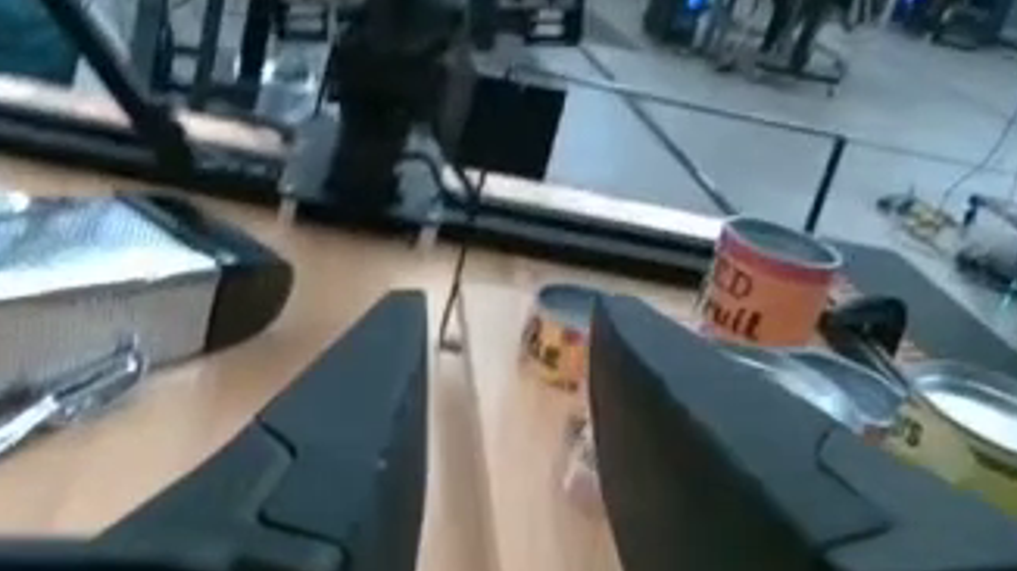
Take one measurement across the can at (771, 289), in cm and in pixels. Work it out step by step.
True size ≈ 6.0 cm
Opposite edges: (711, 269), (826, 307)
Apparent size = √((826 − 711)² + (307 − 269)²) = 121 px
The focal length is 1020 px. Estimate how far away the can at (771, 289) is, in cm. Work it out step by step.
Distance = focal length × true size ÷ apparent size = 1020 × 6.0 ÷ 121 = 50.6 cm
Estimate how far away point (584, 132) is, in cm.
378.3
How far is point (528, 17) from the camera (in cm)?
61.0
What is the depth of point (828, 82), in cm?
497.2
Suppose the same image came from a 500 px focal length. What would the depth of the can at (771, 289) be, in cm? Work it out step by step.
Distance = focal length × true size ÷ apparent size = 500 × 6.0 ÷ 121 = 24.8 cm
